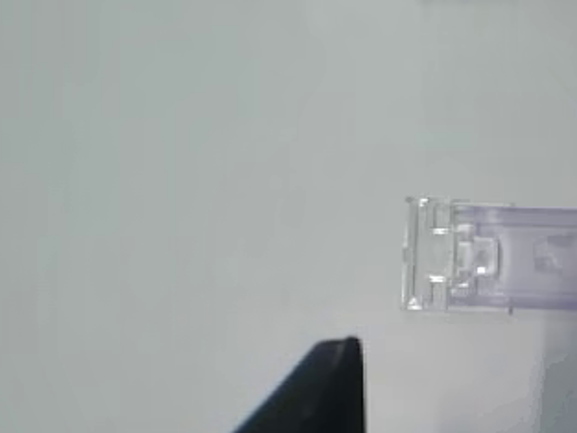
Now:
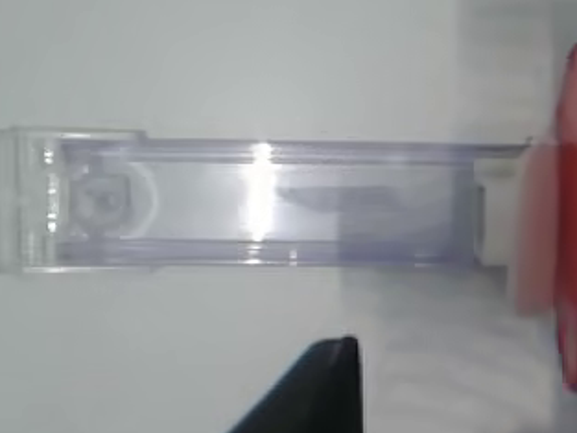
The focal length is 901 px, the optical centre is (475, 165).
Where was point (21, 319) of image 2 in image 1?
[424, 27]
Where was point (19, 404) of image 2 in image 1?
[417, 90]
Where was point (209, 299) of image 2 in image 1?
[565, 14]
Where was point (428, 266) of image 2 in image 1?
out of view
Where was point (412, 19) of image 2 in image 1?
out of view
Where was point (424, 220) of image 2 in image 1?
out of view
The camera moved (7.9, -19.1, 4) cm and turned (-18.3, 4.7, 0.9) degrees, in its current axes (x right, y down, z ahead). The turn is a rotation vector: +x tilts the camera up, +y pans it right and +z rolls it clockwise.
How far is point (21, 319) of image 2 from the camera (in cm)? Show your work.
Same point in image 1: (424, 27)
Lens distortion: small
With the camera's turn undone = (424, 27) rotated by (18.3, -4.7, -0.9) degrees = (334, -296)
Parallax in y = -296 - 319 = -615 px
Pixels from centre = -296 - 165 = -461 px
Depth = (focal length * move down - pixels from centre * move ahead) / parallax = (901 * (-19.1) - (-461) * 4) / (-615) = (-17209.1 - (-1844)) / (-615) = -15365.1 / (-615) = 25.0 cm
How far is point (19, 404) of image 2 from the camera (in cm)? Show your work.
Same point in image 1: (417, 90)
Lens distortion: small
With the camera's turn undone = (417, 90) rotated by (18.3, -4.7, -0.9) degrees = (330, -219)
Parallax in y = -219 - 404 = -623 px
Pixels from centre = -219 - 165 = -384 px
Depth = (focal length * move down - pixels from centre * move ahead) / parallax = (901 * (-19.1) - (-384) * 4) / (-623) = (-17209.1 - (-1536)) / (-623) = -15673.1 / (-623) = 25.2 cm
